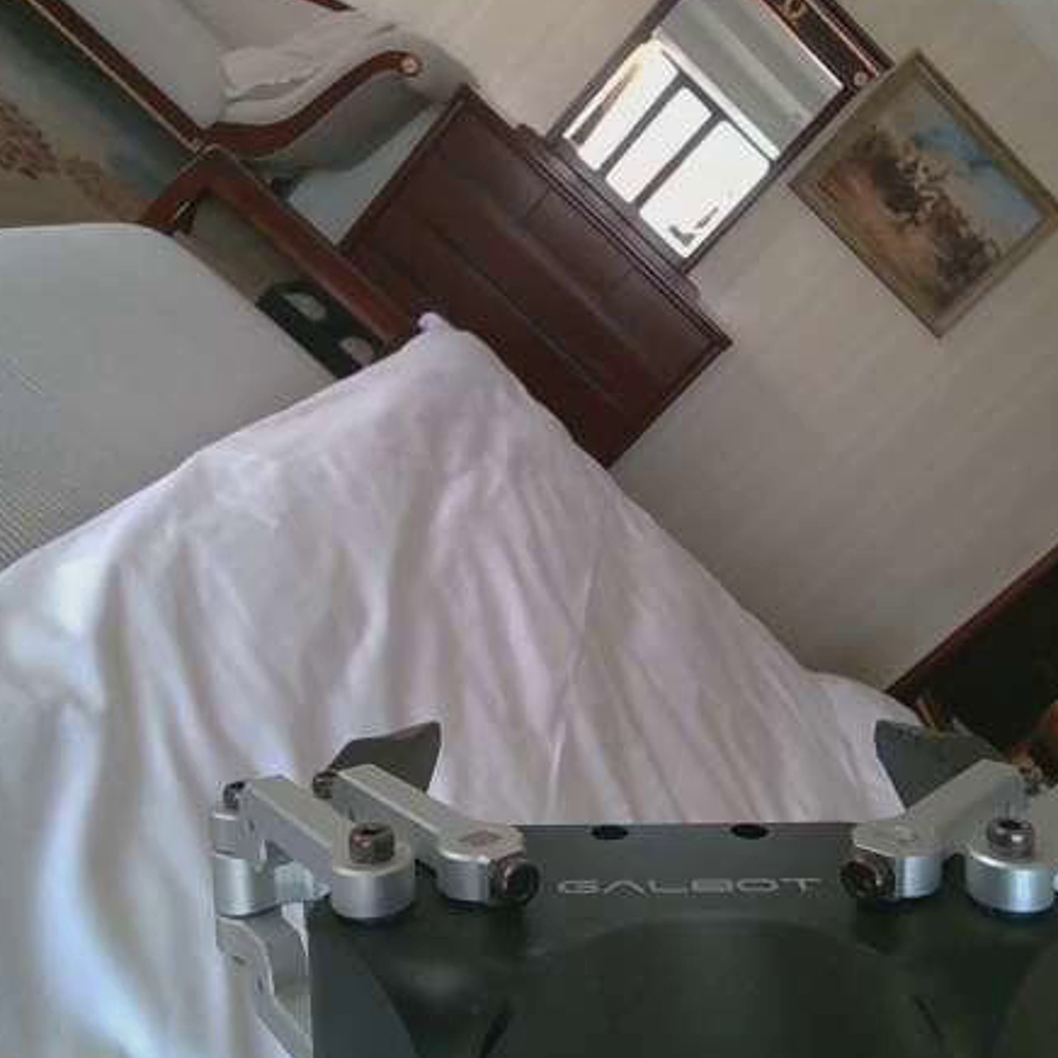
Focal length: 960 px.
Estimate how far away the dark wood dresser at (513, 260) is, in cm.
307.4
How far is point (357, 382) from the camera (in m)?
1.298
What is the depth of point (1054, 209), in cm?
339.6
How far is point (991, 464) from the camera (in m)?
3.697
